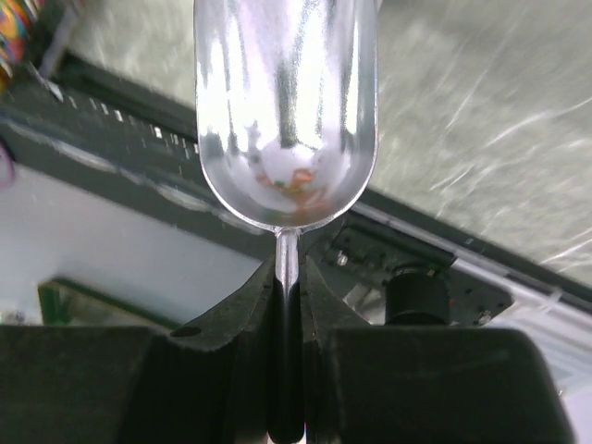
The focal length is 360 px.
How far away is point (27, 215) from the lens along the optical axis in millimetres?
453

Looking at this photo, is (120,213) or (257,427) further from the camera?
(120,213)

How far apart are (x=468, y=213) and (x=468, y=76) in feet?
0.412

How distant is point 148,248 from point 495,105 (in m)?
0.399

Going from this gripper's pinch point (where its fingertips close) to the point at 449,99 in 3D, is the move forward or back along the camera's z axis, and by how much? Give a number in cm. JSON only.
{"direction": "forward", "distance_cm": 12.0}

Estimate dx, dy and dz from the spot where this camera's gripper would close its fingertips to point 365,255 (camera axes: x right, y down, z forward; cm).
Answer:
(7.1, 1.9, 23.0)

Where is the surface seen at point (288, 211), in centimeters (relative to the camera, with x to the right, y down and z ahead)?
(-0.5, -0.3, 12.0)

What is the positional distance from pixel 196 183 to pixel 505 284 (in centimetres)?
33.5

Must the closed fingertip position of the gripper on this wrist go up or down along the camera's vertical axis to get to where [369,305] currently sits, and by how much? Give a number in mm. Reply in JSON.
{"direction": "down", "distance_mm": 84}

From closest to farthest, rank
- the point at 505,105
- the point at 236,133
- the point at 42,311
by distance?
1. the point at 236,133
2. the point at 505,105
3. the point at 42,311

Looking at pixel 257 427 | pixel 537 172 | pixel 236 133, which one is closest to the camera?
pixel 257 427

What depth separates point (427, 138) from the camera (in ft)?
0.958

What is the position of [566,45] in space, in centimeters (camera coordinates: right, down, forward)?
(17.1, -11.3, 23.3)

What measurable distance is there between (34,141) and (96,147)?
0.232 ft

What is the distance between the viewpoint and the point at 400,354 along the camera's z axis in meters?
0.034

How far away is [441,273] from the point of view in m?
0.371

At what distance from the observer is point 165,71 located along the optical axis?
299 millimetres

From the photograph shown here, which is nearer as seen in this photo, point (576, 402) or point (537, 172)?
point (537, 172)

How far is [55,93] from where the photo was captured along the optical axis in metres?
0.331

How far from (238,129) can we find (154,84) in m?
0.235

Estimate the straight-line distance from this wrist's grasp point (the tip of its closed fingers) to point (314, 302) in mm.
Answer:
54

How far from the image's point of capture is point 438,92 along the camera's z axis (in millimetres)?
267

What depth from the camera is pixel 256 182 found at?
0.393 ft

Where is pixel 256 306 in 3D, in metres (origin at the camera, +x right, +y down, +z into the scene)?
(-0.012, 0.022, 0.092)

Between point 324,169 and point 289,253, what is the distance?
30mm

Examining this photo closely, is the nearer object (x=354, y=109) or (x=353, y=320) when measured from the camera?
(x=353, y=320)

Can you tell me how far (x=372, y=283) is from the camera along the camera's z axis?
40.1 cm
